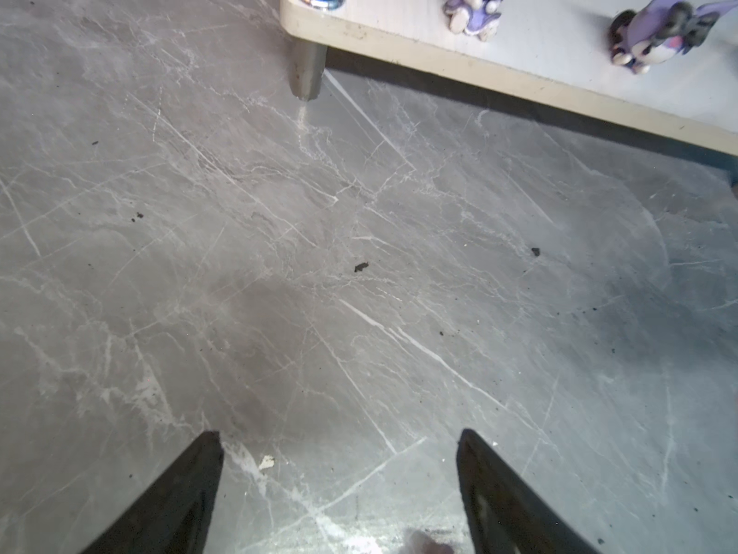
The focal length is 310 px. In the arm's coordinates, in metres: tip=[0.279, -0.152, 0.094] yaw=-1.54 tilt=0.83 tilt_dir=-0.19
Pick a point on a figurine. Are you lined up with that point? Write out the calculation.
Figurine: at (480, 26)
Spot straight below the gripper: (299, 423)
Error right in the image ≈ 0.090 m
Error up in the image ≈ 0.208 m
Image right, in the arm's axes = (cos(yaw), sin(yaw)) = (cos(-1.54), sin(-1.54)) = (0.031, -1.000)
Image up, in the arm's axes = (-sin(yaw), cos(yaw)) = (1.000, 0.031)
Move = error right × image right + error up × image up = 0.090 × (0.031, -1.000) + 0.208 × (1.000, 0.031) = (0.211, -0.084) m
Target = tip + move = (0.279, -0.152) + (0.211, -0.084) = (0.490, -0.236) m
Length of the move = √(0.211² + (-0.084)²) = 0.227 m
Lined up (within 0.02 m)? 0.227 ≥ 0.02, so no
